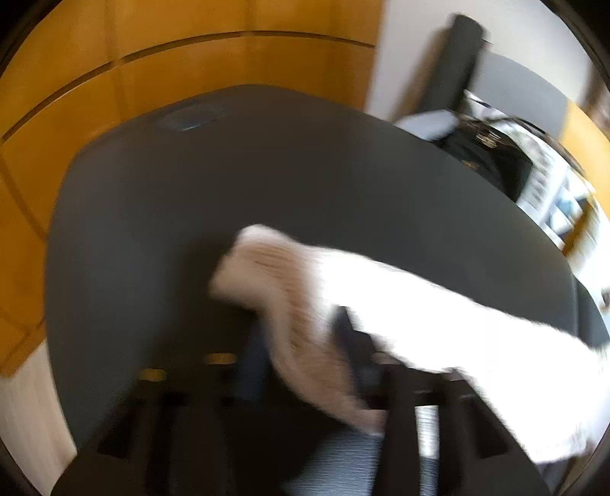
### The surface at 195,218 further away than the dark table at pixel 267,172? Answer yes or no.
No.

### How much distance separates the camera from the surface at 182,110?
Roughly 32.4 cm from the viewpoint.

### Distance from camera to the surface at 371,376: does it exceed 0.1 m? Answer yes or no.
No.

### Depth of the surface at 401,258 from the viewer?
I'd say 15.1 cm.

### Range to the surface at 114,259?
Close to 12.7 cm.

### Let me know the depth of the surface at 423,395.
The camera is 6.2 cm from the surface at 423,395.

